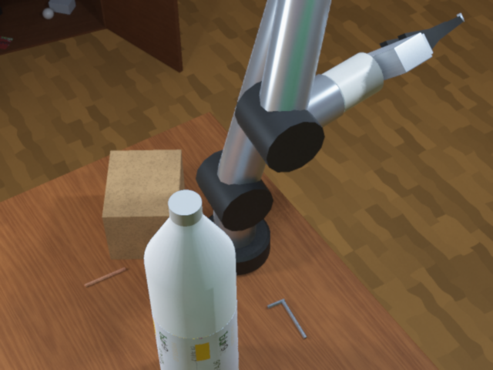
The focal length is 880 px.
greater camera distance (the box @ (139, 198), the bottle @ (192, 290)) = the box
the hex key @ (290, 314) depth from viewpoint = 1.073 m
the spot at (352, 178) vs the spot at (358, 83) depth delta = 1.375 m
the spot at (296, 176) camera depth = 2.325 m
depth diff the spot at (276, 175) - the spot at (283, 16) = 1.470 m
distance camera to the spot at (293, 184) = 2.307 m
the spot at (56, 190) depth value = 1.219 m
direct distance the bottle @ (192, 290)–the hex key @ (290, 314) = 0.283 m
